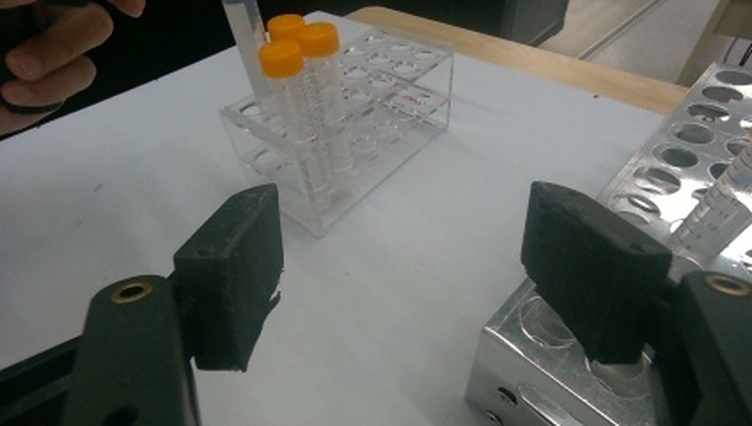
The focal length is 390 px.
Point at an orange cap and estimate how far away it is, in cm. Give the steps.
Location: (281, 55)
Edges: (261, 59), (302, 59)
Size in the image = 302 − 261 = 41 px
Actual size ≈ 1.9 cm
Depth = focal length × actual size ÷ size in the image = 390 × 1.9 ÷ 41 = 18.1 cm
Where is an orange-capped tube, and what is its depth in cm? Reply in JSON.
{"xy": [286, 25], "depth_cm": 20.8}
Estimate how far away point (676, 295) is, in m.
0.068
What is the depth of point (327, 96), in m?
0.222
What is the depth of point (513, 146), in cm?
31.2
